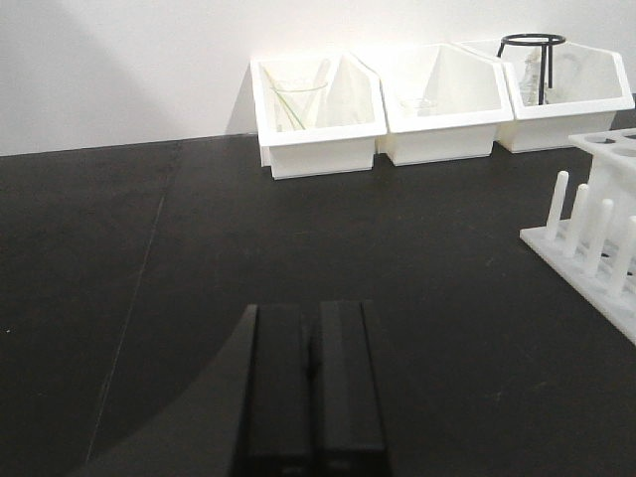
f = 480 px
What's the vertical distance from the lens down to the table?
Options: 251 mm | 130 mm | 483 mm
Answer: 251 mm
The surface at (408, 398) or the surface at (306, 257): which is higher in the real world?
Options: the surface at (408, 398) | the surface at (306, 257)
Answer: the surface at (408, 398)
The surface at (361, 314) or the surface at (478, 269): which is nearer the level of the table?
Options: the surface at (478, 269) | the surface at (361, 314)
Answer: the surface at (478, 269)
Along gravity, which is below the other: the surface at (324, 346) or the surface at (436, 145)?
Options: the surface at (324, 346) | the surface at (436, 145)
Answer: the surface at (436, 145)
